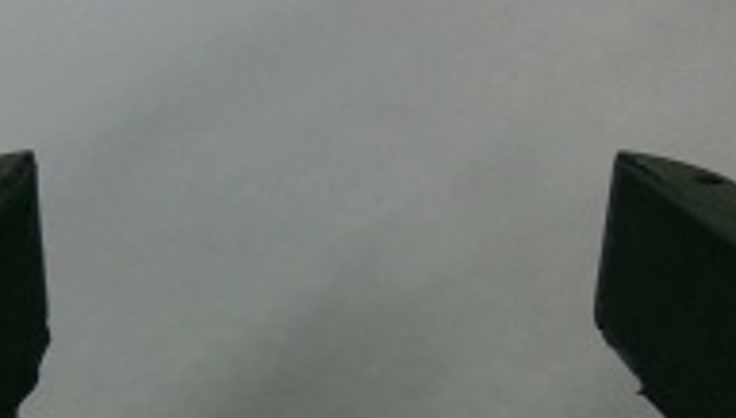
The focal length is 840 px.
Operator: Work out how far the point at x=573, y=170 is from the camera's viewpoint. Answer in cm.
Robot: That's 15.2 cm.
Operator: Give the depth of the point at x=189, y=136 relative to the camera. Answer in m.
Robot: The depth is 0.156 m.
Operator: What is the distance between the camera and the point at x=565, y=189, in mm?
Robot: Somewhere near 150 mm.
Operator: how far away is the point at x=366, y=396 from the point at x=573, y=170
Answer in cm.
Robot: They're about 5.4 cm apart.
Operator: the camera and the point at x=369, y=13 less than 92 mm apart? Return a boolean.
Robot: false
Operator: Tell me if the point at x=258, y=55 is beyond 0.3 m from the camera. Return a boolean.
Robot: false
